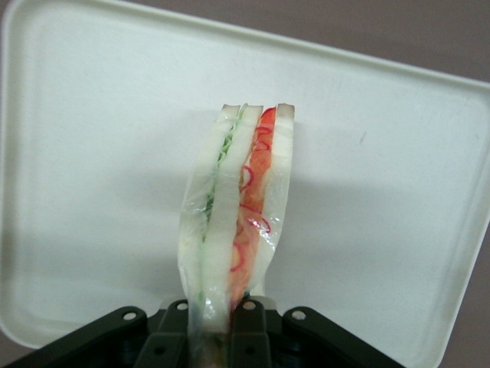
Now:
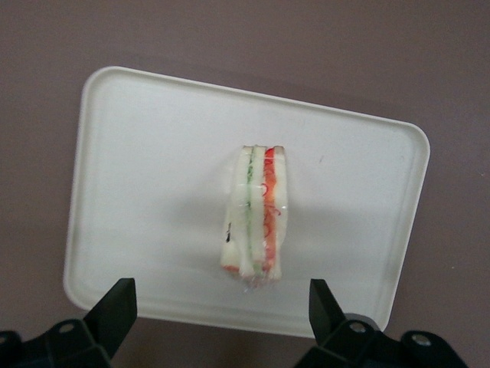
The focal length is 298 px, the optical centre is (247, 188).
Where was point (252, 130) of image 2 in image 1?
[264, 94]
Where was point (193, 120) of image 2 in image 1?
[177, 77]
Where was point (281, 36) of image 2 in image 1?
out of view
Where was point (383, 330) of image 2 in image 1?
[433, 367]
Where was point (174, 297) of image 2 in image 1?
hidden
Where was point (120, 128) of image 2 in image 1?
[68, 87]
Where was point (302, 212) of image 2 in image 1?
[331, 213]
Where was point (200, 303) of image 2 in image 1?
hidden
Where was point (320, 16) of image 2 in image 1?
out of view
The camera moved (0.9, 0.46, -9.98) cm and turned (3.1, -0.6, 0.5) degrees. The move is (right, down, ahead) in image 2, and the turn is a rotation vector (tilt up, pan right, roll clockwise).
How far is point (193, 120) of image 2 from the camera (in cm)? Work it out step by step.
Same point in image 1: (177, 77)
Lens distortion: small
Without the rotation = (177, 77) rotated by (-3.1, 0.6, -0.5) degrees = (181, 96)
Parallax in y = 96 - 120 = -24 px
Pixels from centre = 96 - 188 = -92 px
Depth = (focal length * move down - pixels from centre * move ahead) / parallax = (298 * 0.46 - (-92) * (-9.98)) / (-24) = (137.08 - 918.16) / (-24) = -781.08 / (-24) = 32.5 cm
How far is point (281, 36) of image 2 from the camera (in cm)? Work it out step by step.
Same point in image 1: out of view, so can't triangulate
Depth ≈ 31.2 cm
